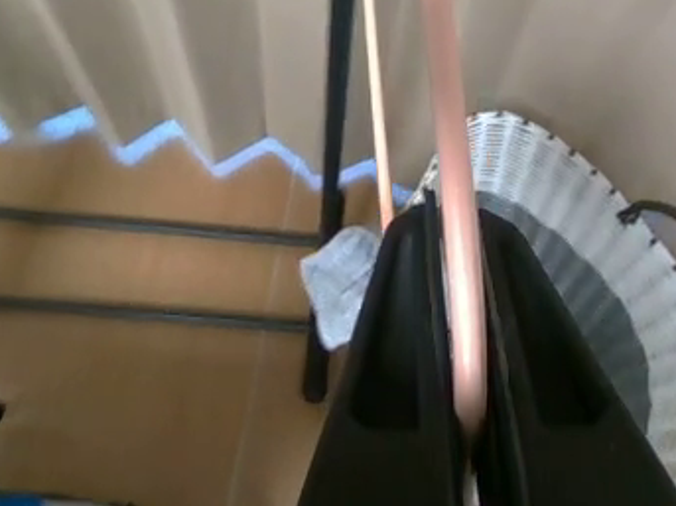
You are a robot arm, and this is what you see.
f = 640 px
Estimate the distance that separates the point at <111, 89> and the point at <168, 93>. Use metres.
0.103m
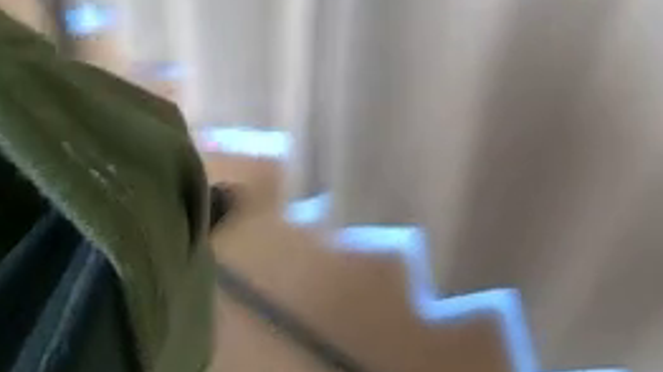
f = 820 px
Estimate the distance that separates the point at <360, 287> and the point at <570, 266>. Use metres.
0.291m
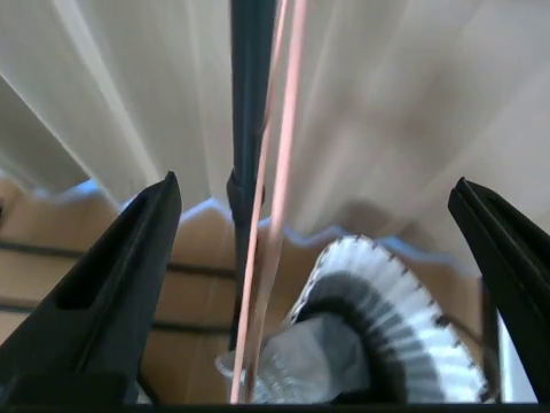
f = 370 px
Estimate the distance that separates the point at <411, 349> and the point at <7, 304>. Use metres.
0.983m
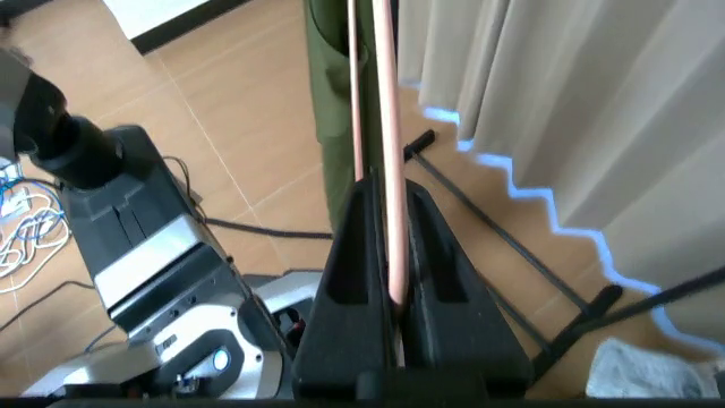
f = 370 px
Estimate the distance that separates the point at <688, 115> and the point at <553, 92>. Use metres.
0.264m
